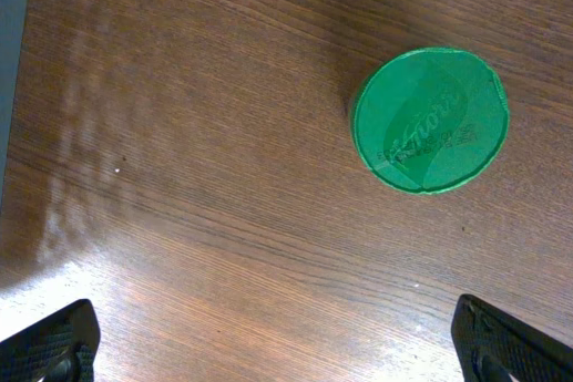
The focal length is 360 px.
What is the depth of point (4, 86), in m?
0.266
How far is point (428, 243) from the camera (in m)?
0.258
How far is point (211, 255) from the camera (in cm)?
29.0
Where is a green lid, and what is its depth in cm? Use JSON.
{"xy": [430, 107], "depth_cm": 15.6}
